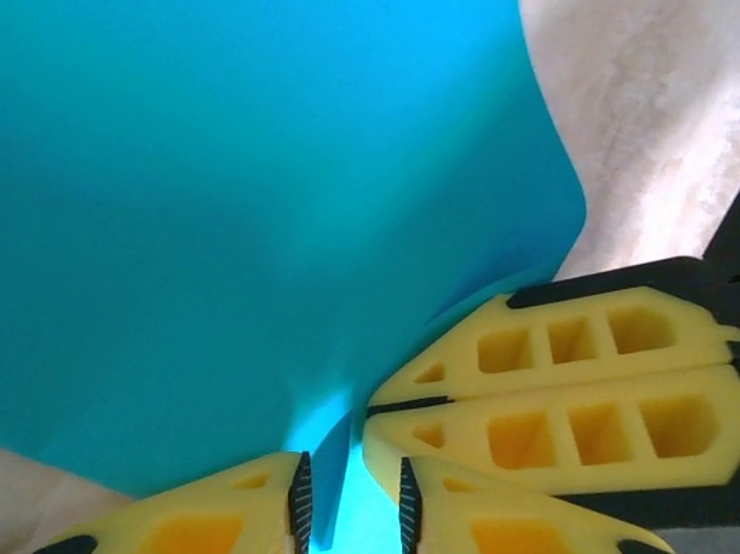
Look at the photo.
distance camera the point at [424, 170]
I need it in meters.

Around 0.096 m

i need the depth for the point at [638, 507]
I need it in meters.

Around 0.076 m

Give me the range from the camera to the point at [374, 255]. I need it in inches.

Around 3.8 in

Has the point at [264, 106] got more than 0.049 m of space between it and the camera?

Yep

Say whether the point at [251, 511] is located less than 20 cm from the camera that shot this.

Yep

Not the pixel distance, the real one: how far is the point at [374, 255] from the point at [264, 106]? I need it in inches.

Around 1.4 in

